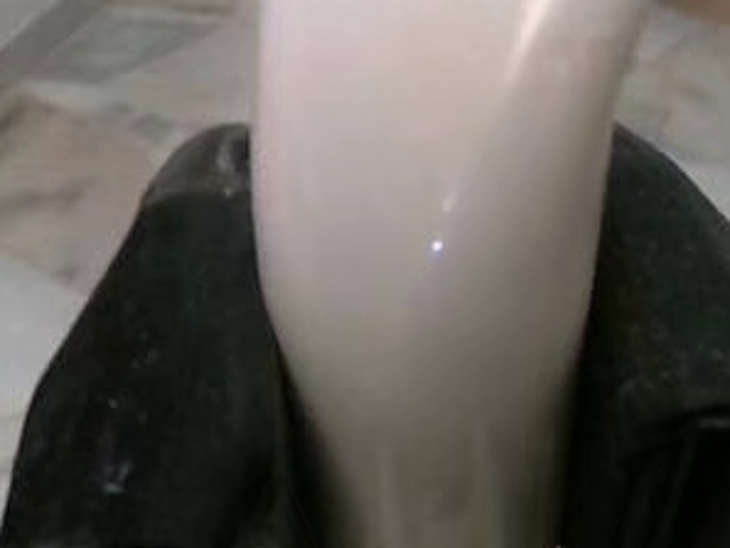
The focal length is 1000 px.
the surface at (539, 470) depth from viewpoint (centimeters) = 7
the surface at (303, 278) z-depth (centimeters) = 6
viewer distance to the surface at (475, 379) (centimeters) = 6
the surface at (581, 355) camera range (centimeters) = 7
the surface at (355, 372) camera distance (centimeters) = 6
estimated depth of the surface at (379, 374) (centimeters) = 6
